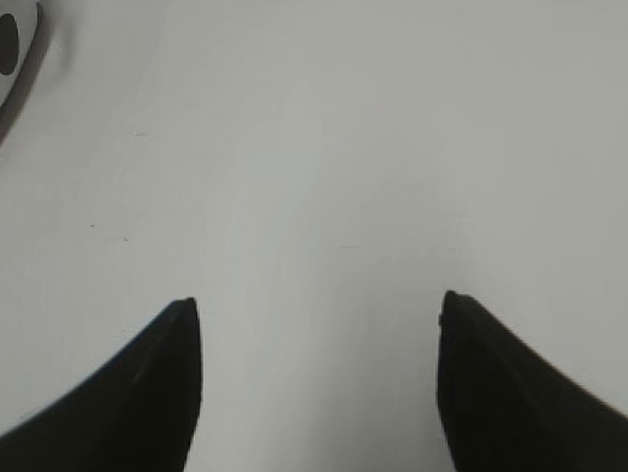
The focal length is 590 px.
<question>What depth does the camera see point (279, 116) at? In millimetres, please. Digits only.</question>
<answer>458</answer>
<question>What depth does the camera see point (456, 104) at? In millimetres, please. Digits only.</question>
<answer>445</answer>
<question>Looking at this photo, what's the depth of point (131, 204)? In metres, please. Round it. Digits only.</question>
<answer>0.42</answer>
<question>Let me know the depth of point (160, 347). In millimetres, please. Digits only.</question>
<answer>97</answer>
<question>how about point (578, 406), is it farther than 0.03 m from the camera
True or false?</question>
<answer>true</answer>
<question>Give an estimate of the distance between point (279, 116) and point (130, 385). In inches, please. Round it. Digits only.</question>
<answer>15</answer>
